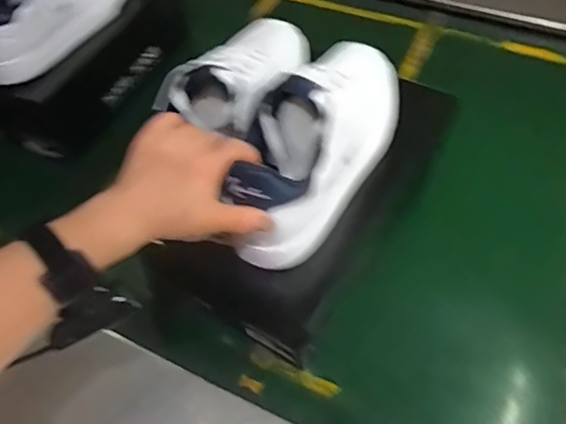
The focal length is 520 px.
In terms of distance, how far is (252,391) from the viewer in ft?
1.765

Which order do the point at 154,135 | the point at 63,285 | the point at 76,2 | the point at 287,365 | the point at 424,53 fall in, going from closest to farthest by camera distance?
the point at 63,285, the point at 154,135, the point at 287,365, the point at 76,2, the point at 424,53

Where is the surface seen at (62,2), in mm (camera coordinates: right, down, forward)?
(-281, -267, 659)

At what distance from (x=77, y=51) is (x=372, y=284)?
1.601ft

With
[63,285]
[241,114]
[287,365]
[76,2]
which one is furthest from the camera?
[76,2]

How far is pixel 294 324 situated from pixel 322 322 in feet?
0.106

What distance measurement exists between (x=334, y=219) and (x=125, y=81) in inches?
18.14

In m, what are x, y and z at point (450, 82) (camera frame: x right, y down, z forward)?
(0.229, -0.177, 0.706)

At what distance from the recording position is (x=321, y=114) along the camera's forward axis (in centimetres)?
44.9

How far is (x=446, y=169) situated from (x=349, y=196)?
7.05 inches

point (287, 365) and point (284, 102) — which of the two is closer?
point (284, 102)

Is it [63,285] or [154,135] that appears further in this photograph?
[154,135]

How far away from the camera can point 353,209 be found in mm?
617

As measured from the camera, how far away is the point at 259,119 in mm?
479

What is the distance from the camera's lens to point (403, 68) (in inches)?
33.10

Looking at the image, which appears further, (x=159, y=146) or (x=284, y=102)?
(x=284, y=102)

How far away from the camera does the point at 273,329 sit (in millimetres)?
588

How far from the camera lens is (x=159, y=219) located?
39.7 centimetres

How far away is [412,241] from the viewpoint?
0.621m

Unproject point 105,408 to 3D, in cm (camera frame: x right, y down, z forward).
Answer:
(-22.9, 25.4, 66.8)

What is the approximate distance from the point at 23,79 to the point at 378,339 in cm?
54.0

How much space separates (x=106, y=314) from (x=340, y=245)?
11.51 inches

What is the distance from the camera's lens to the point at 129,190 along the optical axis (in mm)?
398
